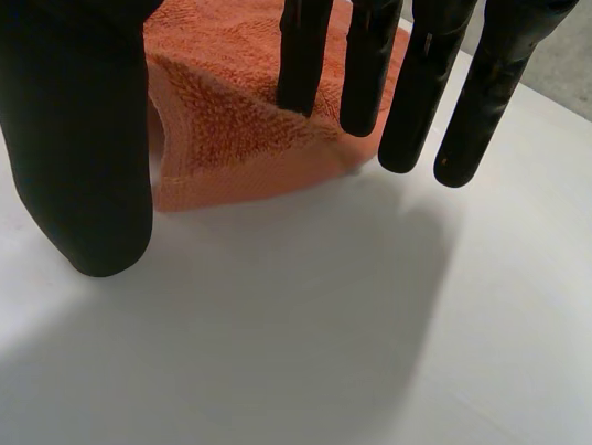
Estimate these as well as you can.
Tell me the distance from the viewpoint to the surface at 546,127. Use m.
About 0.463 metres.

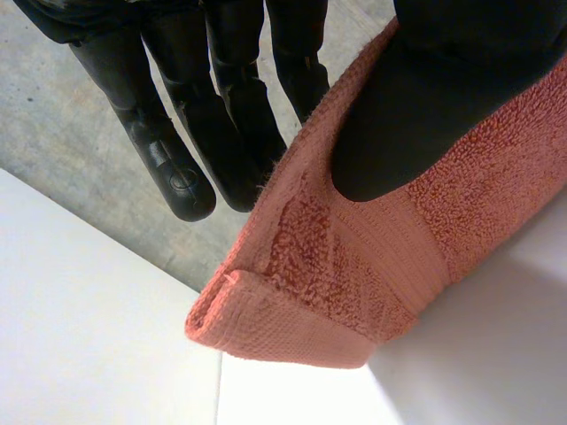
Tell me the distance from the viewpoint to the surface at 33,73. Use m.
About 0.553 metres.

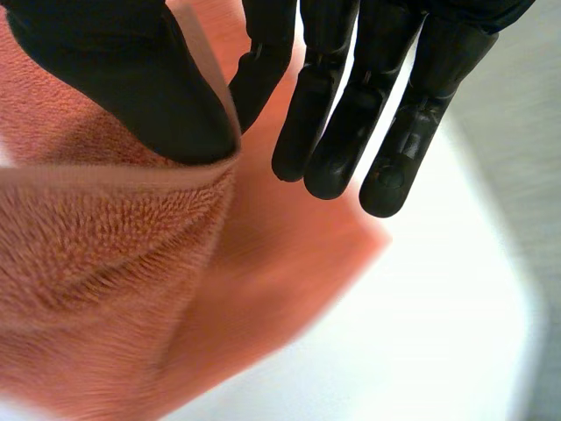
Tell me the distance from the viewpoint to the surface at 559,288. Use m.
About 0.567 metres.

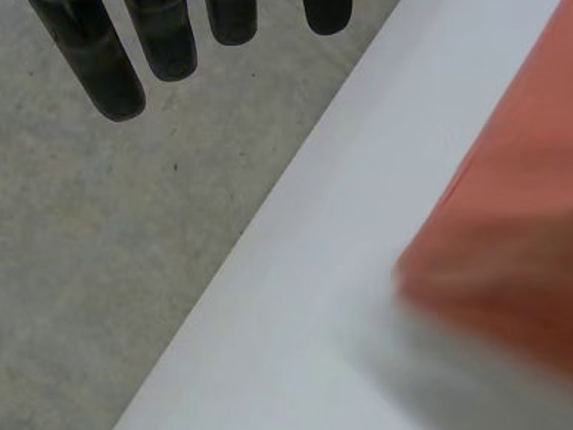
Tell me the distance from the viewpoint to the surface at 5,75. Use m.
About 0.588 metres.

